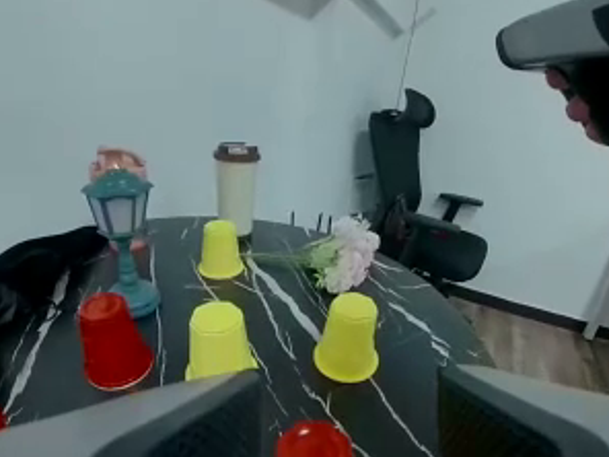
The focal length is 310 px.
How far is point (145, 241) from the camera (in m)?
0.530
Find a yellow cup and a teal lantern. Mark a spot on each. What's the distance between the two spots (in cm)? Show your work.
Yellow cup: pixel (346, 357), depth ≈ 30.8 cm
Teal lantern: pixel (118, 194), depth ≈ 29.5 cm
Difference in the image plane ≈ 30.4 cm
Depth difference = 30.8 - 29.5 = 1.3 cm
Total distance = sqrt(difference in the image plane^2 + depth difference^2) = sqrt(30.4^2 + 1.3^2) = 30.4 cm
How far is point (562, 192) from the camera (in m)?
1.438
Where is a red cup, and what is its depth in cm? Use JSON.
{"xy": [118, 357], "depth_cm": 24.4}
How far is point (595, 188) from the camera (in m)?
1.361
